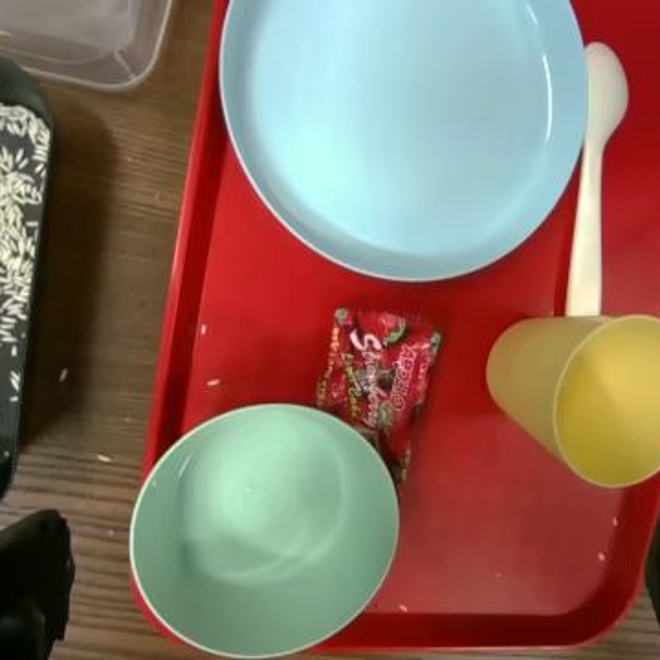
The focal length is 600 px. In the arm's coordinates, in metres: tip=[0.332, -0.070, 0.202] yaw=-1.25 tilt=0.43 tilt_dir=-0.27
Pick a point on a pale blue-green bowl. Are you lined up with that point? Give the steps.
Pale blue-green bowl: pixel (266, 512)
Spot straight below the gripper: (257, 357)
Gap right in the picture ≈ 0.005 m
Gap up in the picture ≈ -0.082 m
Picture right, in the arm's axes = (cos(yaw), sin(yaw)) = (cos(-1.25), sin(-1.25)) = (0.315, -0.949)
Picture up, in the arm's axes = (-sin(yaw), cos(yaw)) = (0.949, 0.315)
Move = gap right × picture right + gap up × picture up = 0.005 × (0.315, -0.949) + (-0.082) × (0.949, 0.315) = (-0.076, -0.031) m
Target = tip + move = (0.332, -0.070) + (-0.076, -0.031) = (0.256, -0.101) m
Distance to move = √((-0.076)² + (-0.031)²) = 0.082 m
Lined up (within 0.02 m)? 0.082 ≥ 0.02, so no
